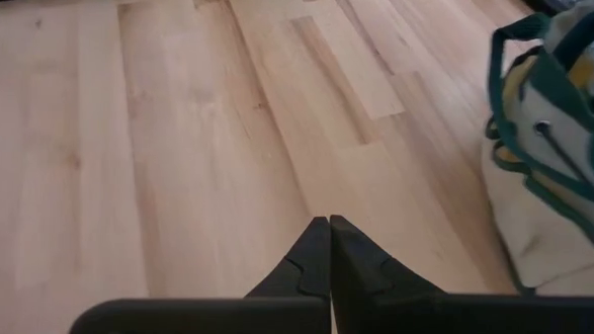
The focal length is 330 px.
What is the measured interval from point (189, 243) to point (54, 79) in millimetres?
249

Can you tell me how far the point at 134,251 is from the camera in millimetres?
259

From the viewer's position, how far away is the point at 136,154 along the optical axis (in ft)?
1.005

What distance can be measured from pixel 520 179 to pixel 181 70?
33.6 cm

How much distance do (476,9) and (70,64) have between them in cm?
50.9

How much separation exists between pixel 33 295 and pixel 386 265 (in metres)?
0.283

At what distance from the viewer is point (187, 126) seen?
32.5cm

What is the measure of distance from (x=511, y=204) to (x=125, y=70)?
393 mm

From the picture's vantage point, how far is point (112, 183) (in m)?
0.290

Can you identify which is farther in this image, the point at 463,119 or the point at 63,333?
the point at 463,119

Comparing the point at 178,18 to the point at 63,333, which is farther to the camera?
the point at 178,18

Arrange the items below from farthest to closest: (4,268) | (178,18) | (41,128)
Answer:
(178,18) → (41,128) → (4,268)

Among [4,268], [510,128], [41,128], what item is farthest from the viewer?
[41,128]

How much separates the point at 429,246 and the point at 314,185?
0.359 ft

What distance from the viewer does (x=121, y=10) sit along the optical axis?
1.360 ft

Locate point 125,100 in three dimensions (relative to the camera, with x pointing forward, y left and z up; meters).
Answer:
(0.339, 0.177, 0.068)

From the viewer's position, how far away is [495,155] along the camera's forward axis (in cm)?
22.4

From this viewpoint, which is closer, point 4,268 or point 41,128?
point 4,268

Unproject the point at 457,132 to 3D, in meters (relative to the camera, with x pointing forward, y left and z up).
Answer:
(0.334, -0.164, 0.035)

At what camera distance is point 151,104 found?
1.109 feet

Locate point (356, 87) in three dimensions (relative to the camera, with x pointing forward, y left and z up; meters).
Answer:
(0.360, -0.065, 0.087)

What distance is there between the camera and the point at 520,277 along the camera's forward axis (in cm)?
25.0

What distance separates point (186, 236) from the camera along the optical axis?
26.7cm
